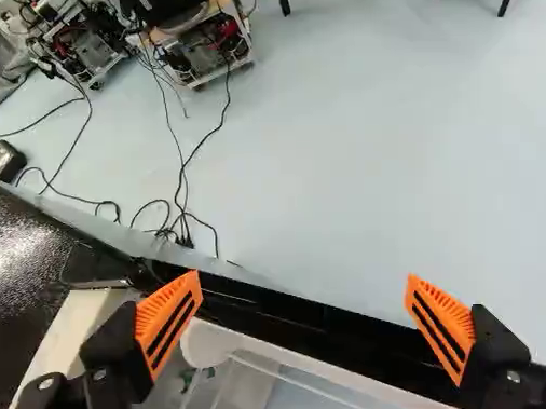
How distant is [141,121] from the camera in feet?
5.732

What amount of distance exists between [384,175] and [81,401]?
1097 mm

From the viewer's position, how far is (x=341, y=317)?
193mm

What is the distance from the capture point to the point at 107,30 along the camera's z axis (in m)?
1.881

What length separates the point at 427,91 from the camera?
110.9 cm

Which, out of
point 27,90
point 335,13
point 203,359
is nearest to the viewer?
point 203,359

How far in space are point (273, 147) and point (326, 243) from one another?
562mm

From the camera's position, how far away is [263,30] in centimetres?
166.9

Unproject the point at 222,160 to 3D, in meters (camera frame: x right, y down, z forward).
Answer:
(-0.249, -0.223, 1.388)

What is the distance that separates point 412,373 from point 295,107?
134.0 cm

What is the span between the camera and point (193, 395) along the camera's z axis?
64.5 centimetres

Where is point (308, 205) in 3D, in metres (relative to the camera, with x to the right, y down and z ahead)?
(0.155, 0.006, 1.114)

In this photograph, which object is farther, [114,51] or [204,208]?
[114,51]

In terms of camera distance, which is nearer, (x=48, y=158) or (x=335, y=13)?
(x=335, y=13)

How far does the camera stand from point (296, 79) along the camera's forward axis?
1420 mm

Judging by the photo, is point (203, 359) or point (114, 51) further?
point (114, 51)

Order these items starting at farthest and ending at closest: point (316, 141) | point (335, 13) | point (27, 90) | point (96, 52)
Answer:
point (27, 90), point (96, 52), point (335, 13), point (316, 141)

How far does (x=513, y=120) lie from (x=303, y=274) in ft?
3.395

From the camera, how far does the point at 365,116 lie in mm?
1181

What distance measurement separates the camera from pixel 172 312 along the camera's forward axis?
143 millimetres

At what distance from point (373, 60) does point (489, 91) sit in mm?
544

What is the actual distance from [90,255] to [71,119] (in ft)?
7.389

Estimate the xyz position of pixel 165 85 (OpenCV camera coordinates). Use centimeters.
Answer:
(-67.2, -75.3, 179.9)
